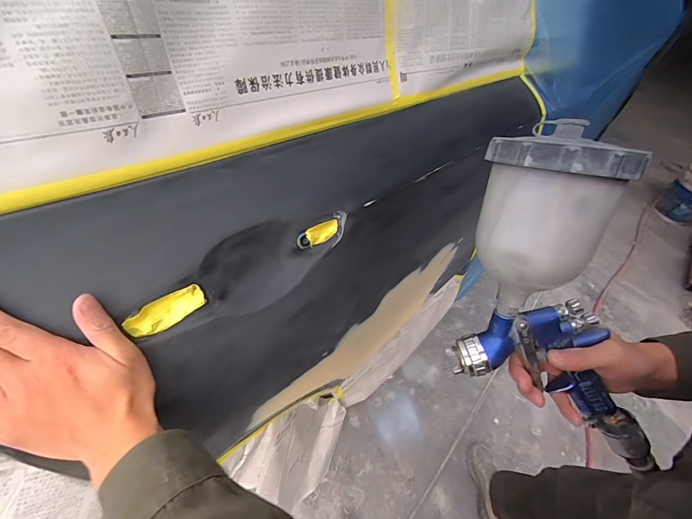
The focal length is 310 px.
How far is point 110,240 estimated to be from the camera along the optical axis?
0.871 feet

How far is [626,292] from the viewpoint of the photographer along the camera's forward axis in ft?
5.79

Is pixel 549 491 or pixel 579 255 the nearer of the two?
pixel 579 255

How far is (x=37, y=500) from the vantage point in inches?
10.24

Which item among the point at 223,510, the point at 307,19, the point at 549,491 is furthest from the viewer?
the point at 549,491

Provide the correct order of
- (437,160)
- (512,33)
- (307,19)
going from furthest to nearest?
(512,33) → (437,160) → (307,19)

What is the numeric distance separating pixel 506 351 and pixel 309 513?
111.5cm

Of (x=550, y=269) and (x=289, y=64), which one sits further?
(x=289, y=64)

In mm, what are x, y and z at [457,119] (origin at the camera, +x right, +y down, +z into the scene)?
(201, -252, 559)

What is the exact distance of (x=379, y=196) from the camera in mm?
435

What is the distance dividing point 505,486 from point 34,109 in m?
1.37

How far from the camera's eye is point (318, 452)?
3.260ft

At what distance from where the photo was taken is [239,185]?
330 millimetres

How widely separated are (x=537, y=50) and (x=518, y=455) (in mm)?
1357

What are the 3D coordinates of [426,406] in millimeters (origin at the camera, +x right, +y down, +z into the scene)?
(333, 610, 1289)

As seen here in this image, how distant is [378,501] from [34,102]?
52.45 inches

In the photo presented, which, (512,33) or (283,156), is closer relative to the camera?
(283,156)

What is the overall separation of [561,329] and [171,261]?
14.89 inches

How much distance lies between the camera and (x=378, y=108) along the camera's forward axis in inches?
17.20

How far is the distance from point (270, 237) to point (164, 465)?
22.4cm

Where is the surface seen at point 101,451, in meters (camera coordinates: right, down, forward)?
(-0.191, 0.149, 0.241)

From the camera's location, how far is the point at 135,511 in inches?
8.56

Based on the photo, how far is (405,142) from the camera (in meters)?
0.47
